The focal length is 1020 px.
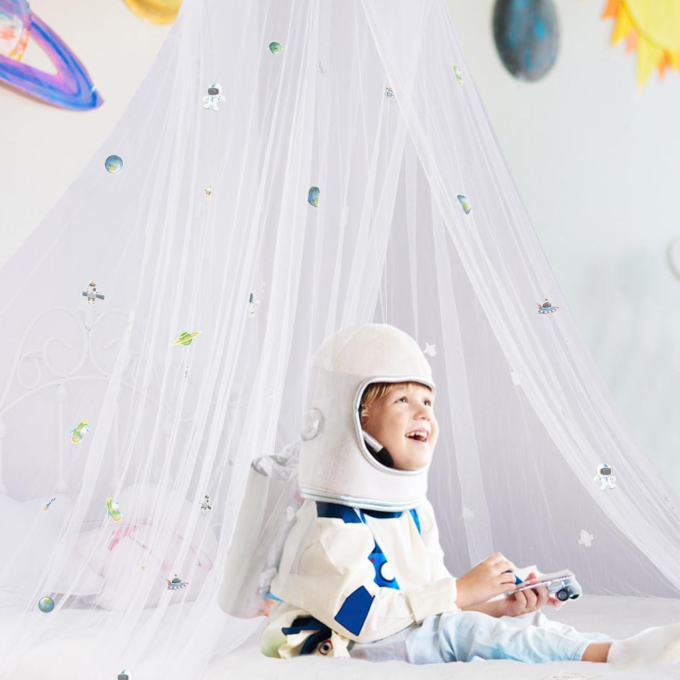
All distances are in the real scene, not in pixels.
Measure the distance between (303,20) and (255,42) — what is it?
124 mm

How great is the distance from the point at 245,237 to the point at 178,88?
44 cm

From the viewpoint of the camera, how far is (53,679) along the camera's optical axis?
6.87 ft

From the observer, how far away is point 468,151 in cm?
244

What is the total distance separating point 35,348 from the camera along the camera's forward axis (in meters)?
2.59

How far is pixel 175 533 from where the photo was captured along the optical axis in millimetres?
2160

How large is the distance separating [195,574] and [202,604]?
0.21 feet

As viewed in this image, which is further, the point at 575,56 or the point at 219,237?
the point at 575,56

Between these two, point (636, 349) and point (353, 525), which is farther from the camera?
point (636, 349)

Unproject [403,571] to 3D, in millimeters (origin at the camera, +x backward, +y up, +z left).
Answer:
(-2146, -486, -133)

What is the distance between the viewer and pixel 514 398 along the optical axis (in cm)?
253

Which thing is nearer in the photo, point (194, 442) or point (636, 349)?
point (194, 442)

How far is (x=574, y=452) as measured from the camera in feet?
7.12

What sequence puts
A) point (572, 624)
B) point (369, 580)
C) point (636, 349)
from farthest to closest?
point (636, 349)
point (572, 624)
point (369, 580)

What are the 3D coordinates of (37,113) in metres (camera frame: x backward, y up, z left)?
(-3.20, 0.71, 0.94)

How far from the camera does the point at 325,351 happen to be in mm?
2214

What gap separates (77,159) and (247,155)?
3.64 ft

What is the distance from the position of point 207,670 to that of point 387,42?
1.48 m

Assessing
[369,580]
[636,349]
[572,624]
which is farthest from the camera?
[636,349]

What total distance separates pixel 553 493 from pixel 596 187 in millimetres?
1734

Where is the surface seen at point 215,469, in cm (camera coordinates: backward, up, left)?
(-225, -28, 27)

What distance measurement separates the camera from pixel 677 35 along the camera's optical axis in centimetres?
390

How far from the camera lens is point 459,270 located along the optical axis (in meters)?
2.49
